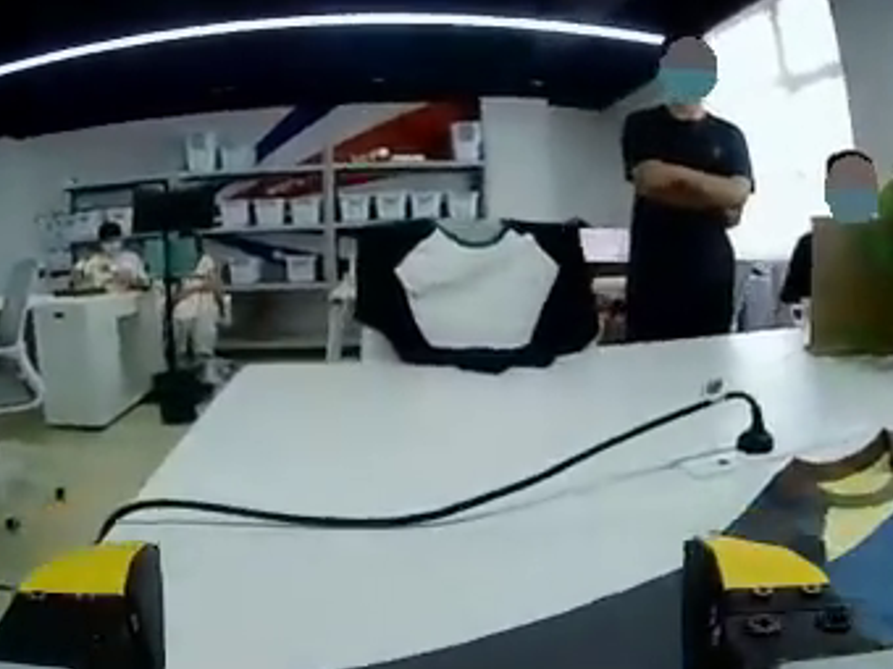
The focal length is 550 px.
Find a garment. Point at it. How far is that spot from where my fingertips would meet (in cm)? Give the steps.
Where the fingertips would meet: pixel (418, 515), depth: about 12.4 cm
Garment: pixel (495, 303), depth: about 104.8 cm
Ahead = object depth - fingertip depth = 104.8 - 12.4 = 92.4 cm
Right of the fingertips: about 12.8 cm
Down from the fingertips: about -5.0 cm
Straight-line distance = sqrt(ahead^2 + right^2 + down^2) = sqrt(92.4^2 + 12.8^2 + (-5.0)^2) = 93.4 cm
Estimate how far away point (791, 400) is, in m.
0.572
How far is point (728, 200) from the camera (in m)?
1.525
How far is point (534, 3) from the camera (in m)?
3.522
